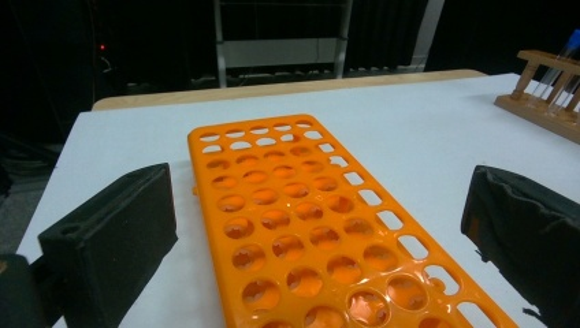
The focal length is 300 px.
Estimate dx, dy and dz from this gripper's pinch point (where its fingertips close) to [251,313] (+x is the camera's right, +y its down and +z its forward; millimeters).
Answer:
(-27, 61, 21)

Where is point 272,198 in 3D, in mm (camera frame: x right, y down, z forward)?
(-12, 23, 202)

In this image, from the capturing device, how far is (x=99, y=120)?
1.208ft

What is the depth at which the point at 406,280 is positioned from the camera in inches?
6.08

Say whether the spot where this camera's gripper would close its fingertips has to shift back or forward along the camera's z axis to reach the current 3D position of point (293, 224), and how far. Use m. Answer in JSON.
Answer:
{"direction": "forward", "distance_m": 0.067}

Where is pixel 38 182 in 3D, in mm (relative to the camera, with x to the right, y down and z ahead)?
(-1024, 73, 1200)

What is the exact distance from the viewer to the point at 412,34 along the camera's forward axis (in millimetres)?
2508

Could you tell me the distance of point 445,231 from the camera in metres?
0.248

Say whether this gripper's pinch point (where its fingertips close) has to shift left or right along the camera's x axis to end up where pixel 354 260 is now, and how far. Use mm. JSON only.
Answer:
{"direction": "right", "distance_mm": 26}

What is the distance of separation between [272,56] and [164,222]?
184.8cm

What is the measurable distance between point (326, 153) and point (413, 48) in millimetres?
2759

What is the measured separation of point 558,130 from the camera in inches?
15.88

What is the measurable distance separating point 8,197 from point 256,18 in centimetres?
152.5

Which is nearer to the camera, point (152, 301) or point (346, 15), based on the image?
point (152, 301)

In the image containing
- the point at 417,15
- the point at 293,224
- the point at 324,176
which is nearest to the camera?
the point at 293,224

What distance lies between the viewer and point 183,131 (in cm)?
35.8

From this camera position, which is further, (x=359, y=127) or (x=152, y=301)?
(x=359, y=127)

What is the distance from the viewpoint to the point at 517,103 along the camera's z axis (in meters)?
0.452

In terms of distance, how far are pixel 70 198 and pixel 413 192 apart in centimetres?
31.3

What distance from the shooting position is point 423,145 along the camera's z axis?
36.3cm

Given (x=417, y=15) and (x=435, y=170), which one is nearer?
(x=435, y=170)

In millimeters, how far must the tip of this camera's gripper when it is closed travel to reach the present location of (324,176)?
109

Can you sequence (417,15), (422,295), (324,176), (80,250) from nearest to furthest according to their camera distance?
1. (80,250)
2. (422,295)
3. (324,176)
4. (417,15)

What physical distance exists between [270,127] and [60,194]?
0.638 ft

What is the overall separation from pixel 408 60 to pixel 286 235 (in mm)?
2852

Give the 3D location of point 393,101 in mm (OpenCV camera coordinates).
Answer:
(163, -99, 469)

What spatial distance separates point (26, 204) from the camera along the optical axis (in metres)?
1.102
